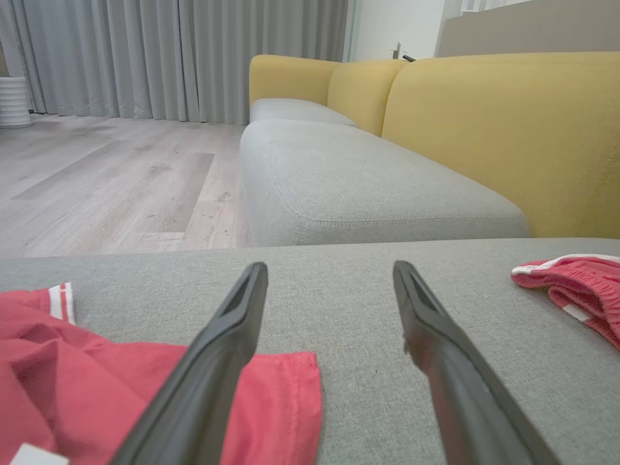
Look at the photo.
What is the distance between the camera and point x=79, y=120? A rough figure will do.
It's 285cm away.

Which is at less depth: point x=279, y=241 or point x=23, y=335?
Point x=23, y=335 is nearer.

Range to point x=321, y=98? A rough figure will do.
259cm from the camera.

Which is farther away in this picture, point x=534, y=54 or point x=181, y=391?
That's point x=534, y=54.

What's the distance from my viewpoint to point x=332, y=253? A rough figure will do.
I'd estimate 35cm.

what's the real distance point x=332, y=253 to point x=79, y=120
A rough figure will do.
They're about 339cm apart.

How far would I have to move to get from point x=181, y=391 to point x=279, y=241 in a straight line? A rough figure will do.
My estimate is 52cm.

